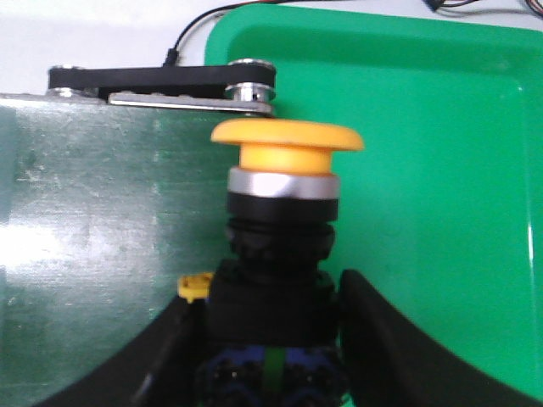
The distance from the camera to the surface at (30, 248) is 18.6 cm.
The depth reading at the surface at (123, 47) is 27.1 cm.
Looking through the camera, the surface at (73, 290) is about 18.7 cm away.
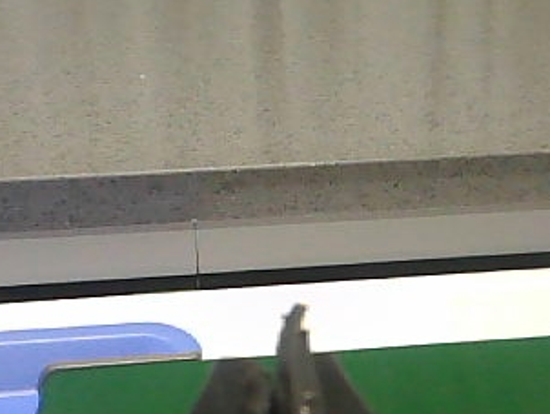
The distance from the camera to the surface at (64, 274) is 62.4 cm.
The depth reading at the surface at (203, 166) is 59.5 cm.
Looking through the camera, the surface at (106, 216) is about 60.1 cm away.
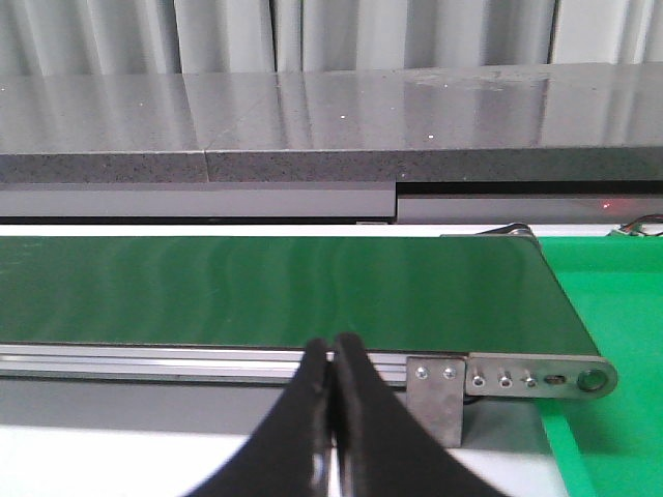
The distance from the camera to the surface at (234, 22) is 120.2 cm.
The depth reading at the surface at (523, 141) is 57.9 cm.
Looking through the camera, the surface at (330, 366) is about 9.8 cm away.
